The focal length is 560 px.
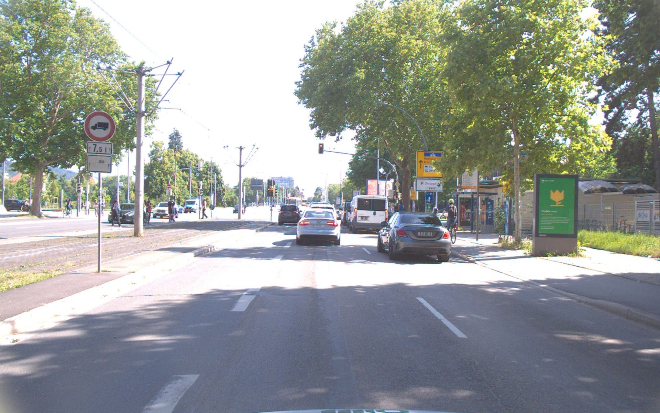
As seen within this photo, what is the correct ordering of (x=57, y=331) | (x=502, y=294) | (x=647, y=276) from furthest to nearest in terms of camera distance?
(x=647, y=276) > (x=502, y=294) > (x=57, y=331)

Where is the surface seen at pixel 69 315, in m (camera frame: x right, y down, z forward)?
(-3.83, 1.54, 7.99)

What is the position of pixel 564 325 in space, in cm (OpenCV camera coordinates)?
(314, 160, 763)

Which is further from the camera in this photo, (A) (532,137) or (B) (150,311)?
(A) (532,137)

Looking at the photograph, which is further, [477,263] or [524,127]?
[524,127]

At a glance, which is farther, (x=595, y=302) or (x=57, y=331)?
(x=595, y=302)

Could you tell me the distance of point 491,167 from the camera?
20181mm

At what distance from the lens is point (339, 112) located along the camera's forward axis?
38.7 metres

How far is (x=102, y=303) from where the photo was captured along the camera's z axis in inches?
353

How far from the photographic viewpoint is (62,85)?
42.0m

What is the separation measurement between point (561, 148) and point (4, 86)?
137 feet

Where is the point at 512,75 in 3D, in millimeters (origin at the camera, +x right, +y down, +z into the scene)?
(5977, -4084, 18704)

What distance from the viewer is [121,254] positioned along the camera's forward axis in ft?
55.4

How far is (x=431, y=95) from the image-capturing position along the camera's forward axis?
127ft

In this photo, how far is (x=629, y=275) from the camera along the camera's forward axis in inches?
485

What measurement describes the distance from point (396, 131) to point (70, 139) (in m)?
27.8

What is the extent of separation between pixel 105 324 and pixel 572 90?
1996 centimetres

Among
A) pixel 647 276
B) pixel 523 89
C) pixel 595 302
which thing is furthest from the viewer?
pixel 523 89

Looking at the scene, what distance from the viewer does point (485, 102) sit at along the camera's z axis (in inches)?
738

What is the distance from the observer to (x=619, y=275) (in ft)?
41.0

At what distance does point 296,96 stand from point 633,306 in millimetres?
37369

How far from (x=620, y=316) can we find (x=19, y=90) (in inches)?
1924

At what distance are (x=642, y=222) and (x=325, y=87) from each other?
21.9 meters
